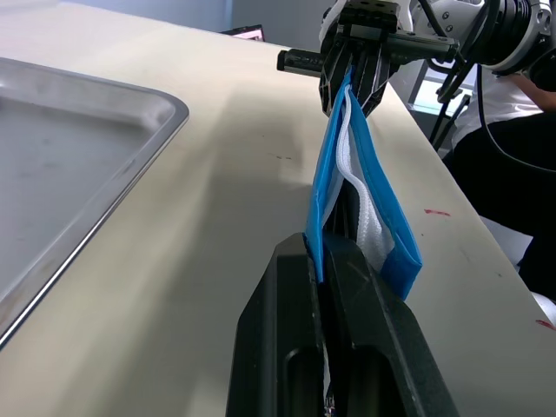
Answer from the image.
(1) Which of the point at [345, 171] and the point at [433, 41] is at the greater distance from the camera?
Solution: the point at [433, 41]
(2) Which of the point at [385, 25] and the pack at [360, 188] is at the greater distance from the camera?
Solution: the point at [385, 25]
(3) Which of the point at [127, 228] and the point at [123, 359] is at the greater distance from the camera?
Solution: the point at [127, 228]
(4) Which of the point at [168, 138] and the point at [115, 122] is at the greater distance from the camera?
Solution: the point at [115, 122]
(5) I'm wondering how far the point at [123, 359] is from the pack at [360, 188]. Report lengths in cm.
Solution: 10.9 centimeters
